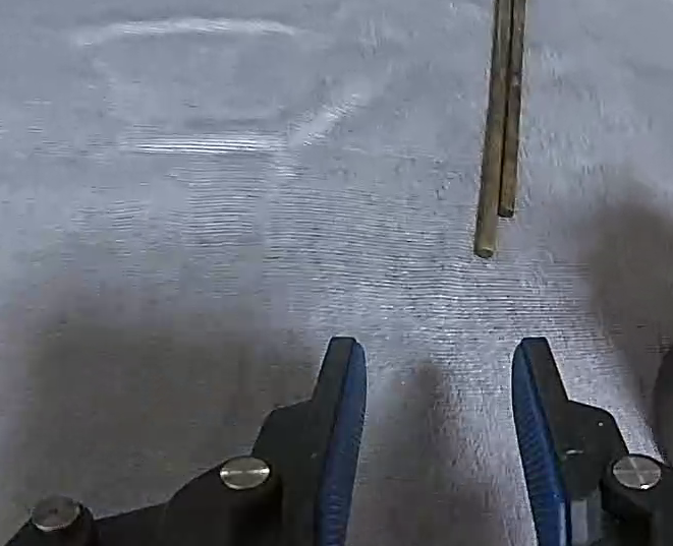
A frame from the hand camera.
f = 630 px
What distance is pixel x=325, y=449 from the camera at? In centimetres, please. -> Roughly 9.2 centimetres from the viewpoint.
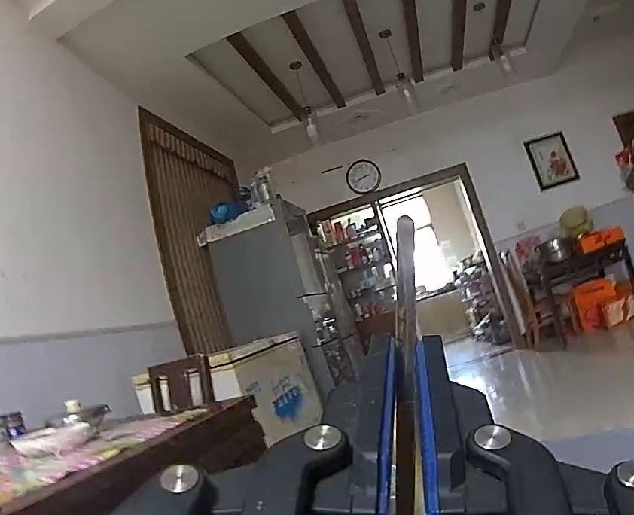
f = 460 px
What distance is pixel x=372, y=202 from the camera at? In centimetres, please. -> Roughly 489.9 centimetres from the viewpoint.
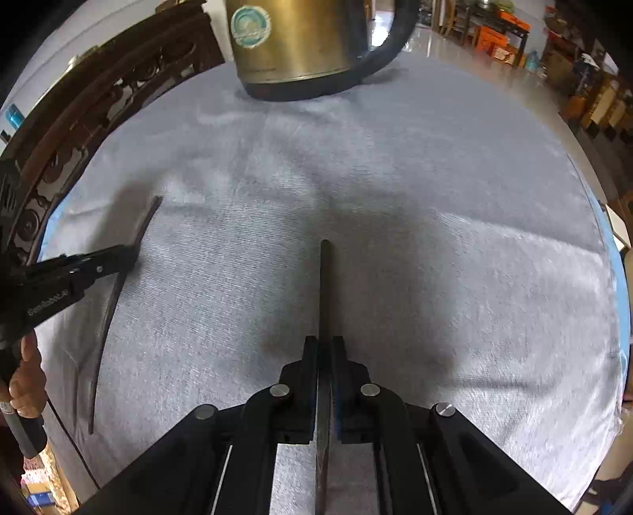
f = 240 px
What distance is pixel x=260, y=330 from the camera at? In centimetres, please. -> Roughly 11.9 centimetres from the viewpoint.
